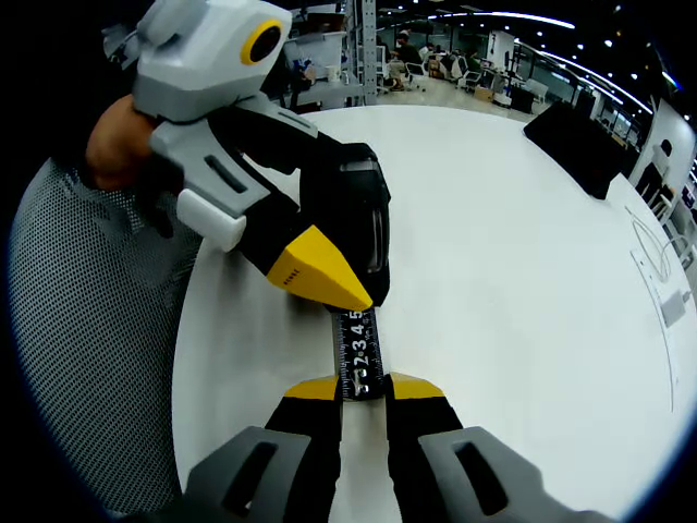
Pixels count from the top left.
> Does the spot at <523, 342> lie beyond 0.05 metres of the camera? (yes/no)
Yes
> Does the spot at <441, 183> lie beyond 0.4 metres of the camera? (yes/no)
No
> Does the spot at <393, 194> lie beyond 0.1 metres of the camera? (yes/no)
Yes
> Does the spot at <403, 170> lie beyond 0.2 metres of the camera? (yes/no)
Yes
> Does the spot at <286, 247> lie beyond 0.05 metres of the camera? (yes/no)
Yes
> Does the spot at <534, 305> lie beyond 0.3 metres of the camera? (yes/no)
No
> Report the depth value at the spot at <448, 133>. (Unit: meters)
0.316 metres
